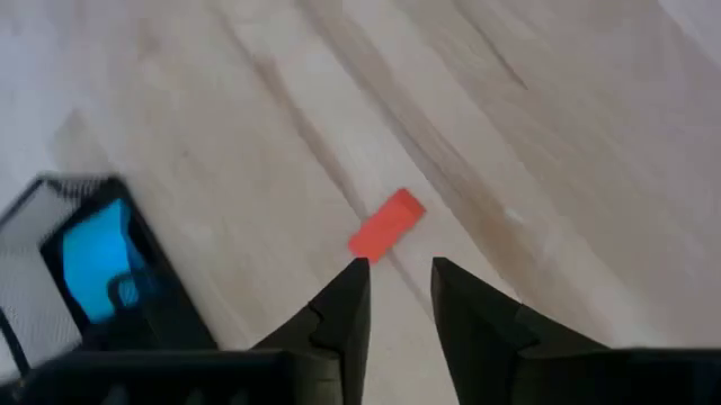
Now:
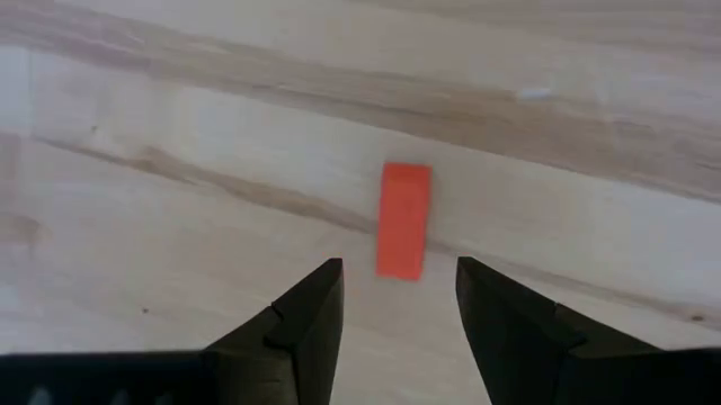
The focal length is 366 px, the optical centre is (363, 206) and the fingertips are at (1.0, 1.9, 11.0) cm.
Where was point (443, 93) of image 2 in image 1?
[466, 176]
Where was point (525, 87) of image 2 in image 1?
[512, 209]
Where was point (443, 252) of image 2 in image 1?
[392, 261]
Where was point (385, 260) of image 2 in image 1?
[358, 242]
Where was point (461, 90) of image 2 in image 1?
[478, 183]
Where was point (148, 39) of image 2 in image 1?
out of view
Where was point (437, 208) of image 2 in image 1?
[409, 235]
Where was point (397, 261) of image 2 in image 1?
[363, 247]
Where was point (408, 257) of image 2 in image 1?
[374, 251]
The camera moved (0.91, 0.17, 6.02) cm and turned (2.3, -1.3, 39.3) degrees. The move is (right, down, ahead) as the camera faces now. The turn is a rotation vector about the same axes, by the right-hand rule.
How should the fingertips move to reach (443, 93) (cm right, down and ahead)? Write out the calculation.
In image 1: (466, 176)
Lens distortion: small
With the camera's turn undone = (466, 176) rotated by (-2.3, 1.3, -39.3) degrees = (436, 128)
Parallax in y = 128 - 93 = 35 px
Pixels from centre = 128 - 206 = -78 px
Depth = (focal length * move down - pixels from centre * move ahead) / parallax = (366 * 0.17 - (-78) * 6.02) / 35 = (62.22 - (-469.56)) / 35 = 531.78 / 35 = 15.2 cm
Right of the camera = (x - centre x) * depth / focal length = (443 - 363) * 15.2 / 366 = 3.3 cm
Down from the camera = (y - centre y) * depth / focal length = (93 - 206) * 15.2 / 366 = -4.7 cm
Offset = (right, down, depth) - fingertips = (3.3, -4.7, 15.2) - (1.0, 1.9, 11.0) = (2.3, -6.6, 4.2) cm
Is that point where the fingertips would close? no
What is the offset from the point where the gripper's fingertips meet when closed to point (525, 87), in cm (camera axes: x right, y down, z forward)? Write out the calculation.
In image 1: (512, 209)
Lens distortion: small
With the camera's turn undone = (512, 209) rotated by (-2.3, 1.3, -39.3) degrees = (493, 124)
Parallax in y = 124 - 87 = 37 px
Pixels from centre = 124 - 206 = -82 px
Depth = (focal length * move down - pixels from centre * move ahead) / parallax = (366 * 0.17 - (-82) * 6.02) / 37 = (62.22 - (-493.64)) / 37 = 555.86 / 37 = 15.0 cm
Right of the camera = (x - centre x) * depth / focal length = (525 - 363) * 15.0 / 366 = 6.6 cm
Down from the camera = (y - centre y) * depth / focal length = (87 - 206) * 15.0 / 366 = -4.9 cm
Offset = (right, down, depth) - fingertips = (6.6, -4.9, 15.0) - (1.0, 1.9, 11.0) = (5.6, -6.8, 4.0) cm
Is that point where the fingertips would close? no
